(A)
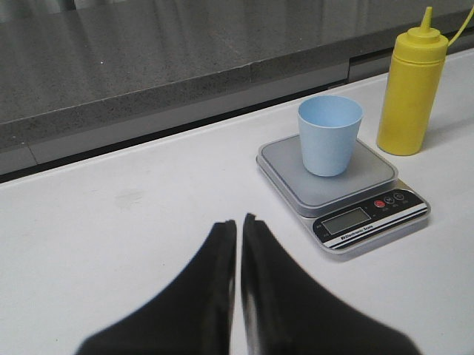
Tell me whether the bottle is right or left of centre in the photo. right
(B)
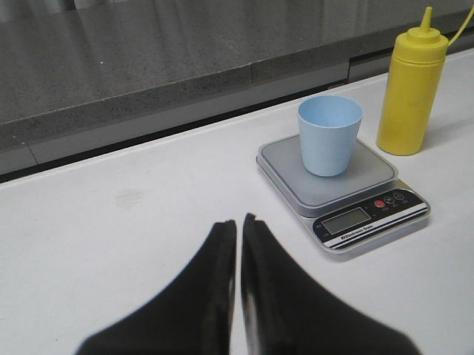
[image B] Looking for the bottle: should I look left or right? right
